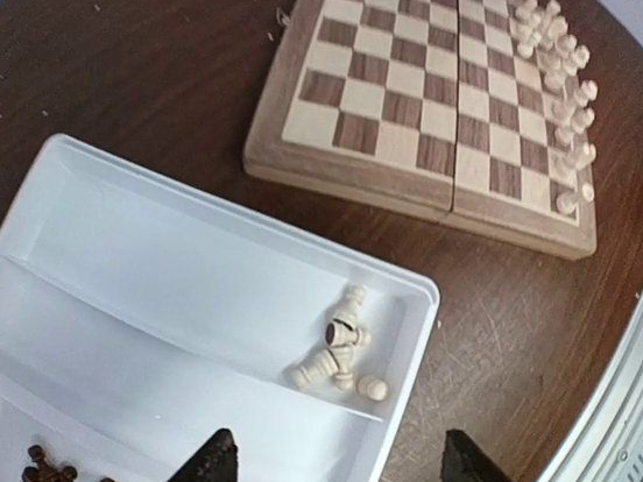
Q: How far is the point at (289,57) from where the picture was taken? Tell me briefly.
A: Roughly 27 centimeters.
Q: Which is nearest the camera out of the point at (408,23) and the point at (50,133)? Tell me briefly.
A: Going with the point at (50,133).
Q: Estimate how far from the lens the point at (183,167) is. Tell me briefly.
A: About 26 centimeters from the camera.
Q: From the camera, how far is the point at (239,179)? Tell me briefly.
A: Somewhere near 27 centimeters.
